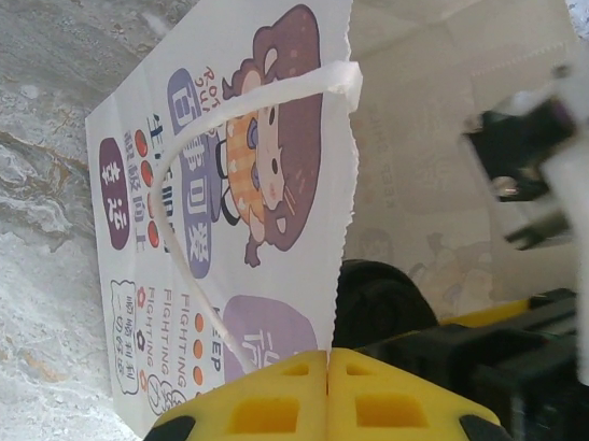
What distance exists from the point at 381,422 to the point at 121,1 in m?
0.381

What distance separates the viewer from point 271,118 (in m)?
0.115

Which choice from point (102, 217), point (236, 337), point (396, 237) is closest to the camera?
point (236, 337)

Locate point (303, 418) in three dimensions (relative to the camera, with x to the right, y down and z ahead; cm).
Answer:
(0.1, 3.0, 6.4)

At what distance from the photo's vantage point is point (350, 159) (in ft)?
0.287

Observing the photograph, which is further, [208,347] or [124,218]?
[124,218]

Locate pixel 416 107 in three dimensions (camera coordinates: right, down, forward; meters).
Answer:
(0.065, -0.060, 0.220)

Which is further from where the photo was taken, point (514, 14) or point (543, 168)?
point (514, 14)

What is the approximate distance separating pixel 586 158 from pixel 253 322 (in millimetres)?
100

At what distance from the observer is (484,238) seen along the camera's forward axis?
20.2 centimetres

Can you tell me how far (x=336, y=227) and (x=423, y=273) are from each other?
152 millimetres

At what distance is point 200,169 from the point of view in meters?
0.160

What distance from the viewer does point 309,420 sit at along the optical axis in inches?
2.48

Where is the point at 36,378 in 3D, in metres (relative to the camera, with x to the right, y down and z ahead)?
(-0.175, 0.107, 0.295)

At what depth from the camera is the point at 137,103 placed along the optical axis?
217 mm

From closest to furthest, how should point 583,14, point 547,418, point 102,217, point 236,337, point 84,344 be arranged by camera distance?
point 547,418 < point 236,337 < point 102,217 < point 84,344 < point 583,14

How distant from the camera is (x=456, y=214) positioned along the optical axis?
0.211 metres

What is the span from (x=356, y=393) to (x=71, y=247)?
0.297m

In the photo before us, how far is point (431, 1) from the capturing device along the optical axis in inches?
7.72

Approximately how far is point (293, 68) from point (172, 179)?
9.4cm

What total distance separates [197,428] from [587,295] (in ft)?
0.270

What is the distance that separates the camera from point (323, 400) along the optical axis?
0.068 metres
